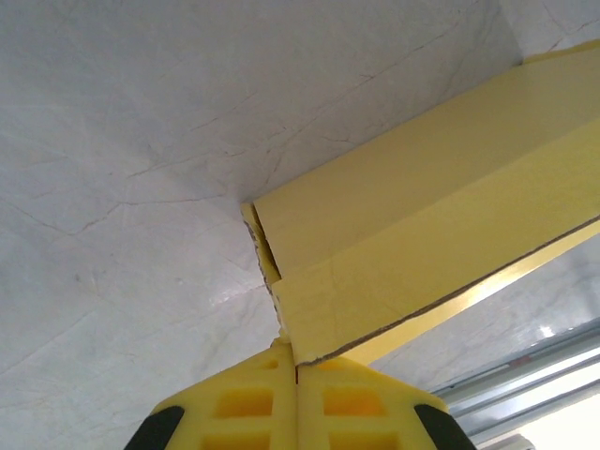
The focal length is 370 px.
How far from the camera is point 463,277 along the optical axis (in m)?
0.104

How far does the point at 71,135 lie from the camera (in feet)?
0.650

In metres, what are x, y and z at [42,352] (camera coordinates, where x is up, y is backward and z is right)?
(-0.081, -0.232, -0.161)

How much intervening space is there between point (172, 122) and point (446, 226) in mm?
156

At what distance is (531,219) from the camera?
11.5cm

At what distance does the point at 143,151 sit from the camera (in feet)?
0.682

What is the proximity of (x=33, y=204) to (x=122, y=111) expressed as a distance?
0.074 m

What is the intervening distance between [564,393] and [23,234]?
1.497ft

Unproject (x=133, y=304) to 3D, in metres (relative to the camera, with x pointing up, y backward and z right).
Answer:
(-0.050, -0.234, -0.103)

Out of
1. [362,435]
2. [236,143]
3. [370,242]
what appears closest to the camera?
[362,435]

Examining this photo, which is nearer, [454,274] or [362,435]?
[362,435]

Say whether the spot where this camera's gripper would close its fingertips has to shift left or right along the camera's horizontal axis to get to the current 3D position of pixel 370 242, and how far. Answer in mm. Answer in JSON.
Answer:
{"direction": "right", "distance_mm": 26}

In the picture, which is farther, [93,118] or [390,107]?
[390,107]

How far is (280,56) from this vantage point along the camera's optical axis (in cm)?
20.7

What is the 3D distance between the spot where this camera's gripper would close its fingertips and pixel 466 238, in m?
0.068

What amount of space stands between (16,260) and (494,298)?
333 mm

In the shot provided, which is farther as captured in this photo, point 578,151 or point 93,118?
point 93,118

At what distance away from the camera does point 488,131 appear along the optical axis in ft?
0.579

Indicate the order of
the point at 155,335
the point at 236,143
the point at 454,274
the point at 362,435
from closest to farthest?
the point at 362,435 < the point at 454,274 < the point at 236,143 < the point at 155,335

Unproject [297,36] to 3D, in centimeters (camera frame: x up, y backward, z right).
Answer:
(10.6, -20.5, 0.2)

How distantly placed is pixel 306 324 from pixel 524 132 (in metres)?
0.132

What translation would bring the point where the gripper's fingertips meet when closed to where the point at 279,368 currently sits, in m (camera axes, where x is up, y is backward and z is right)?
(0.005, 0.016, -0.004)

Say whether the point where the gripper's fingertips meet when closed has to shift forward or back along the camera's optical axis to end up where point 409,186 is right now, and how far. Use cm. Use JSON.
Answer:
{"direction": "forward", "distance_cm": 6.7}

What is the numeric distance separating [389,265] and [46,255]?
7.93 inches

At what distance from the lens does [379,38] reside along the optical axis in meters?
0.214

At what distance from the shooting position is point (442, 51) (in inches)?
8.79

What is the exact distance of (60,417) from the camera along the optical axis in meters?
0.248
